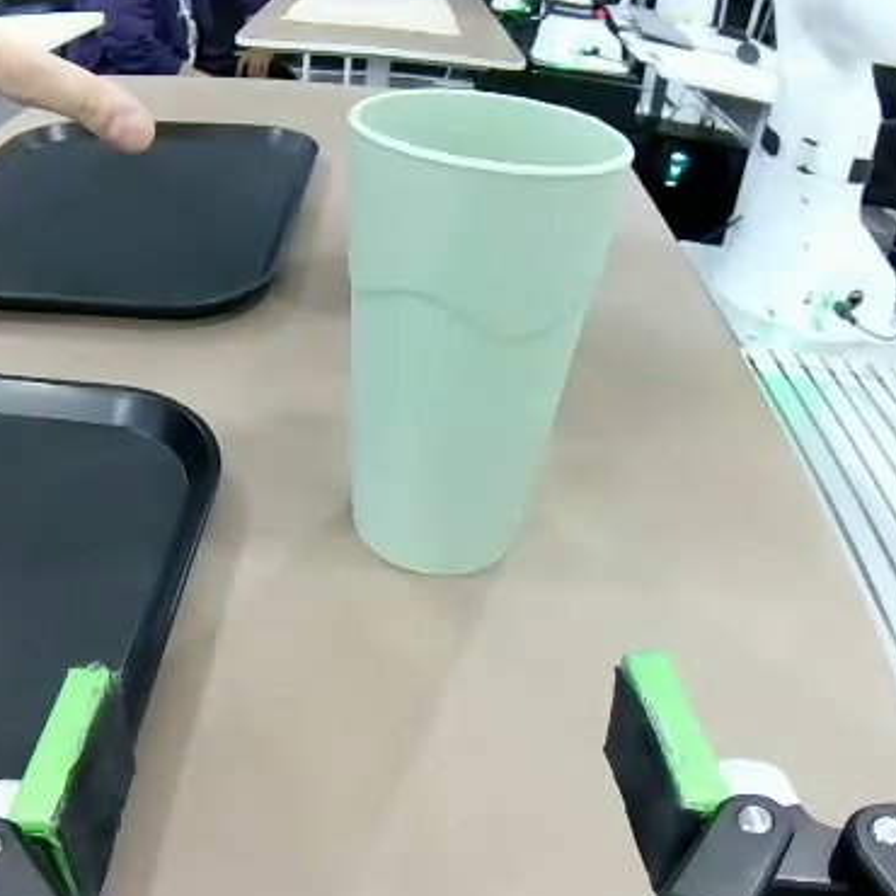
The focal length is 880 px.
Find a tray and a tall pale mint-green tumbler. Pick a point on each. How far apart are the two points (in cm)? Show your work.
Tray: at (66, 226), depth ≈ 54.7 cm
Tall pale mint-green tumbler: at (485, 197), depth ≈ 22.5 cm
Gap in the image plane ≈ 24.3 cm
Depth gap = 54.7 - 22.5 = 32.2 cm
Distance = sqrt(gap in the image plane^2 + depth gap^2) = sqrt(24.3^2 + 32.2^2) = 40.3 cm
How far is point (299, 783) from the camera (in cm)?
24.6
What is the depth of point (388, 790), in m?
0.246
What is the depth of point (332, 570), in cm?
32.0
